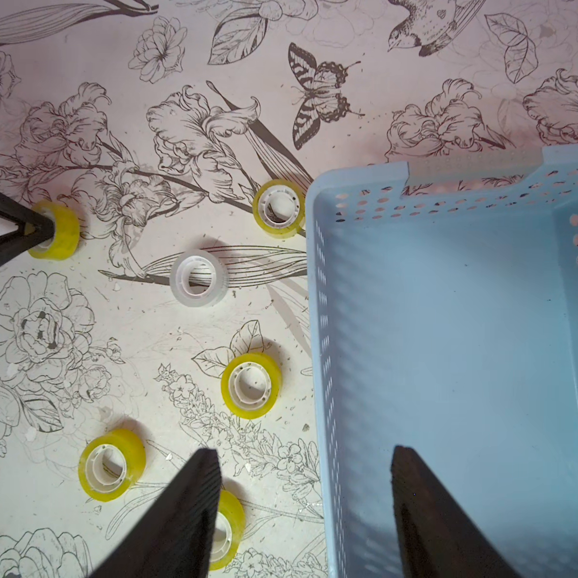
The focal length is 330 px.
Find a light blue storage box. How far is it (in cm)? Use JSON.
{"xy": [503, 338], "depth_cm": 26.4}
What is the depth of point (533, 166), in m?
0.199
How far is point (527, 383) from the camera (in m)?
0.259
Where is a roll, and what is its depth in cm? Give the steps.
Pixel: (111, 464)
Edge pixels: (90, 442), (131, 485)
Size in the image = sqrt((131 - 90)^2 + (485 - 442)^2) = 59 px
Real size: about 4.7 cm
Distance from the camera = focal length * real size / size in the image = 330 * 4.7 / 59 = 26.3 cm
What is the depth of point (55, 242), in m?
0.277
